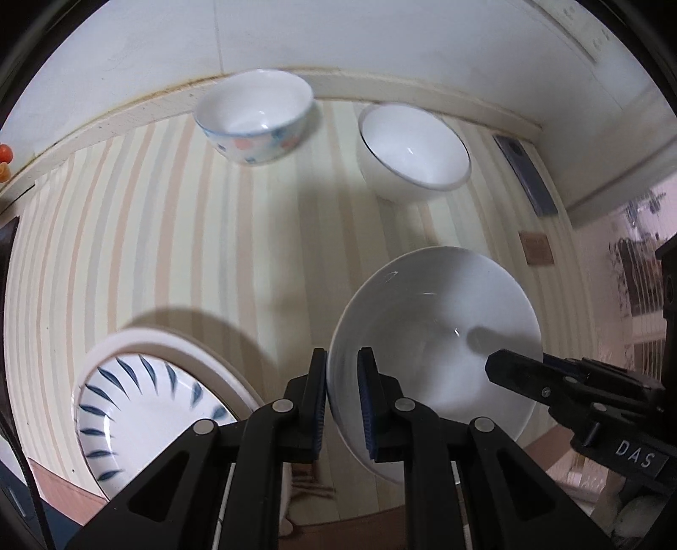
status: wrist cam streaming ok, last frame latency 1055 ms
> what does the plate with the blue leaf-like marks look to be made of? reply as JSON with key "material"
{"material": "ceramic"}
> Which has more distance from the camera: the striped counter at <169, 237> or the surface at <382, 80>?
surface at <382, 80>
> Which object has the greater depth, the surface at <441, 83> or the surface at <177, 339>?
surface at <441, 83>
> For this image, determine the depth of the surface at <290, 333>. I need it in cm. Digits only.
20.8
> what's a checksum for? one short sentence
A checksum helps detect whether data was changed or corrupted in storage or transfer.
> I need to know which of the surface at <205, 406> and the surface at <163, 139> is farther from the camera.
surface at <163, 139>
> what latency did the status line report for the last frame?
1055 ms
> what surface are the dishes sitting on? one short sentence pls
They're on a tabletop with a striped covering.
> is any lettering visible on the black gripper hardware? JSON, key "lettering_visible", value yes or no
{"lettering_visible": "yes"}
